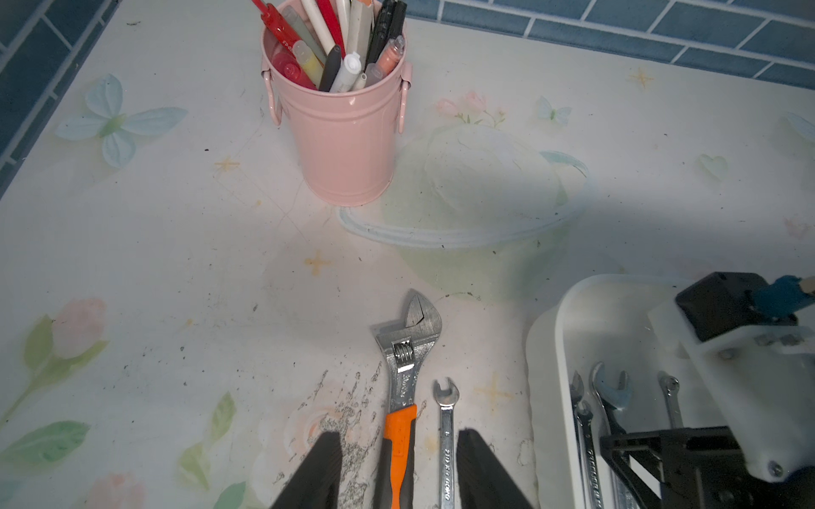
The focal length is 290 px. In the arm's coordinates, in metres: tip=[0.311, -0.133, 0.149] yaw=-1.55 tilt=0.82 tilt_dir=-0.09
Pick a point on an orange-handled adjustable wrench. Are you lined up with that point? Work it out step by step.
Orange-handled adjustable wrench: at (408, 352)
Going straight down, the gripper lands at: (378, 404)
Error right in the picture ≈ 0.022 m
Error up in the picture ≈ 0.037 m
Picture right, in the arm's axes = (cos(yaw), sin(yaw)) = (cos(-1.55), sin(-1.55)) = (0.021, -1.000)
Picture up, in the arm's axes = (-sin(yaw), cos(yaw)) = (1.000, 0.021)
Move = error right * picture right + error up * picture up = 0.022 * (0.021, -1.000) + 0.037 * (1.000, 0.021) = (0.037, -0.021) m
New position = tip + move = (0.311, -0.133) + (0.037, -0.021) = (0.348, -0.154) m
Distance to move = sqrt(0.037^2 + (-0.021)^2) = 0.043 m
Lined up (within 0.02 m)? 0.043 >= 0.02, so no
